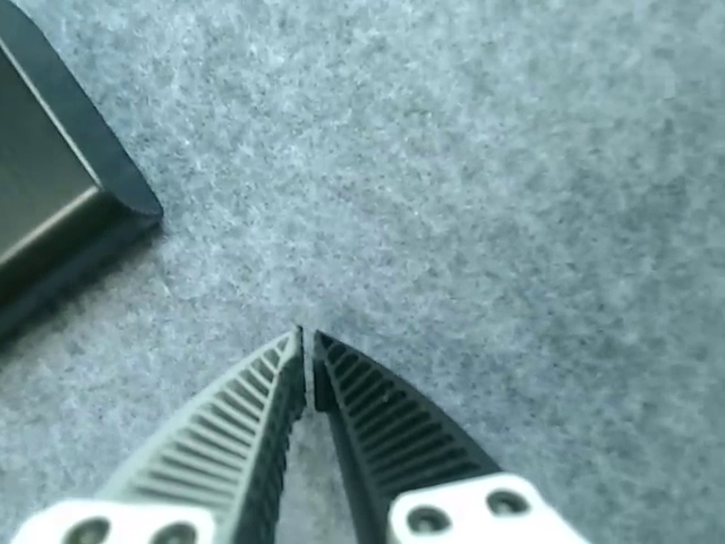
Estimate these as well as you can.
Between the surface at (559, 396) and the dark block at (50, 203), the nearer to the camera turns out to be the dark block at (50, 203).
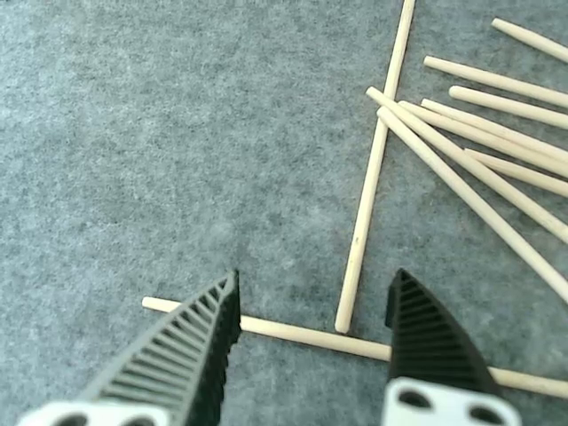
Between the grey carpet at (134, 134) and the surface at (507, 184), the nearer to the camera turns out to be the surface at (507, 184).
